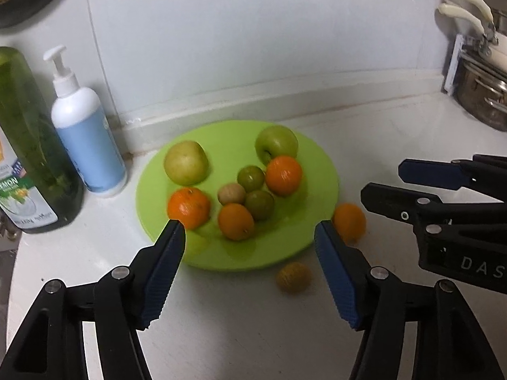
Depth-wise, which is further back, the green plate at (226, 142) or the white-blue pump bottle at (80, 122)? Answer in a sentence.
Of the green plate at (226, 142) and the white-blue pump bottle at (80, 122), the one farther from the camera is the green plate.
